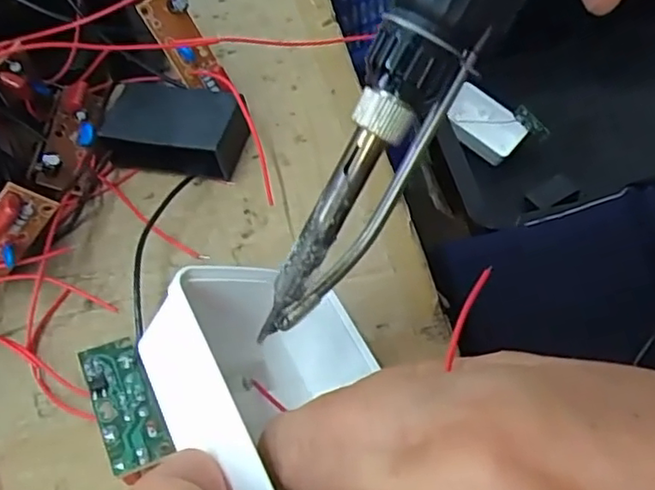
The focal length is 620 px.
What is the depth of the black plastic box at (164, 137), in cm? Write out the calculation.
Edge pixels: (101, 119), (248, 138)
Real size ~ 5.5 cm
Apparent size = sqrt((248 - 101)**2 + (138 - 119)**2) = 148 px
Depth = focal length * real size / apparent size = 620 * 5.5 / 148 = 23.0 cm
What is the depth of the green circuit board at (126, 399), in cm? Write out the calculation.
Edge pixels: (105, 344), (145, 468)
Real size ~ 3.7 cm
Apparent size = sqrt((145 - 105)**2 + (468 - 344)**2) = 130 px
Depth = focal length * real size / apparent size = 620 * 3.7 / 130 = 17.6 cm
